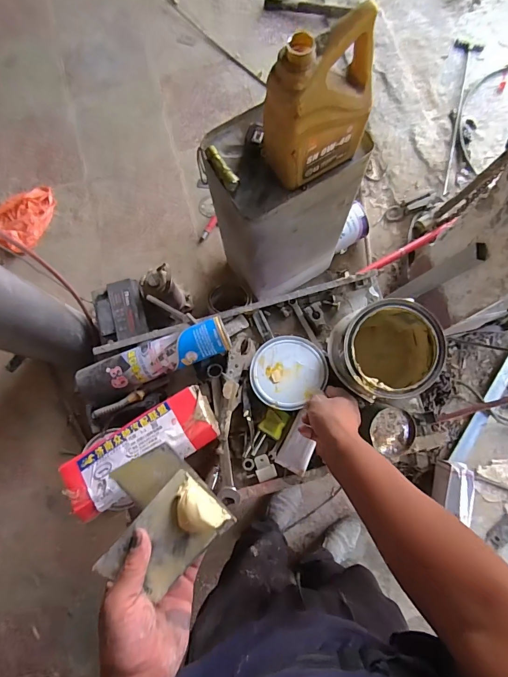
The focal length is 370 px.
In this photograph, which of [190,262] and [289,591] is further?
[190,262]

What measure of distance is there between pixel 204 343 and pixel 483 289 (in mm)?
781

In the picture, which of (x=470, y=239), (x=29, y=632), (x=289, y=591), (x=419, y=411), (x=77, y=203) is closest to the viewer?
(x=289, y=591)

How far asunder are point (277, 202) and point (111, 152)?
114.7cm

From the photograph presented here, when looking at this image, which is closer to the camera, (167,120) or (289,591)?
(289,591)

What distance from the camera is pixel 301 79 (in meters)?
0.654

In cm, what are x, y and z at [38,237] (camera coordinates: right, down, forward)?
(-90.0, -41.8, 159.0)

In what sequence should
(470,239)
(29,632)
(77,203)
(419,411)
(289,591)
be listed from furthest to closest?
(77,203) → (29,632) → (470,239) → (419,411) → (289,591)

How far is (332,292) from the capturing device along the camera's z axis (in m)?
0.751

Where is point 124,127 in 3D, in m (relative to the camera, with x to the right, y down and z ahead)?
(-0.564, -0.915, 1.696)

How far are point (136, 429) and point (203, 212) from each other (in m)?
1.160

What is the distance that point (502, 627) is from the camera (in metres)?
0.282

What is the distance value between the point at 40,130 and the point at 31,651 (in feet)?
6.861

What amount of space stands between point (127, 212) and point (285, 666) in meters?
1.606

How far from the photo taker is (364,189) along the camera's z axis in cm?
157.8

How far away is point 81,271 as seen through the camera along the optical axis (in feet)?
5.082

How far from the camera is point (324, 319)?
0.738m

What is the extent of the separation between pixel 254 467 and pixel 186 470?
0.955ft

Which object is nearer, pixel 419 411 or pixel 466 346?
pixel 419 411

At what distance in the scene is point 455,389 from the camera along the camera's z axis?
132.3 centimetres

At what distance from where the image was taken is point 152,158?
164.9cm

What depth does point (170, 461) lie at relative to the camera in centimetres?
40.3

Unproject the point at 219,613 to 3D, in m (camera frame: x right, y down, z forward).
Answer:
(-0.056, 0.445, 0.578)
